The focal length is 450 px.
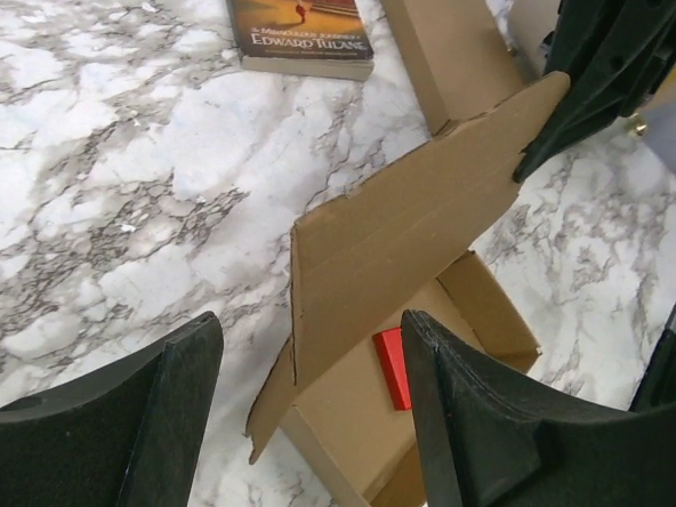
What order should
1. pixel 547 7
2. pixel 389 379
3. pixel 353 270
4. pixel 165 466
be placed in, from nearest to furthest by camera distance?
pixel 165 466 < pixel 353 270 < pixel 389 379 < pixel 547 7

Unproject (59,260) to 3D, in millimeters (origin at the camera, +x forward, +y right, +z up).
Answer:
(276, -174, -5)

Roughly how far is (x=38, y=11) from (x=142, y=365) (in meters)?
0.365

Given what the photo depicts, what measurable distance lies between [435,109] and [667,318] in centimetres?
36.2

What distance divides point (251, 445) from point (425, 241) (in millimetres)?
169

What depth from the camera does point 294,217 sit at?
0.357m

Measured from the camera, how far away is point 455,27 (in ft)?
1.622

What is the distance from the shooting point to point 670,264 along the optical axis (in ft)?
1.822

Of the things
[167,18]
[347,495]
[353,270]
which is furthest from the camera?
[167,18]

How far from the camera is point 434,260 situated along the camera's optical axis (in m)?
0.277

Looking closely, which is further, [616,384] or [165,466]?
[616,384]

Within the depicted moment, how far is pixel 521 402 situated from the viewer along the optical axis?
7.3 cm

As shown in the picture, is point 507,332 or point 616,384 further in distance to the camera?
point 616,384

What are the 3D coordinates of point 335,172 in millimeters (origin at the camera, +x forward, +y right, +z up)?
(391, -3, 70)

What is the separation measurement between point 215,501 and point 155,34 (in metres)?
0.354

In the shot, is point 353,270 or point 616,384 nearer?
point 353,270

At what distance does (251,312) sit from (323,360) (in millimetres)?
85

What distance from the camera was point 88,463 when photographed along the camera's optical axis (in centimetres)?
6.6

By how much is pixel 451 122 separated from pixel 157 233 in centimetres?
29.0

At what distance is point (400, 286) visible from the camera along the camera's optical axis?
26.1 centimetres

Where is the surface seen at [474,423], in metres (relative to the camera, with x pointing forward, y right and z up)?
(0.077, 0.024, -0.029)

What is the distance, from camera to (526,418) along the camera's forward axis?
0.200 ft

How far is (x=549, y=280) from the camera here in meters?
0.453
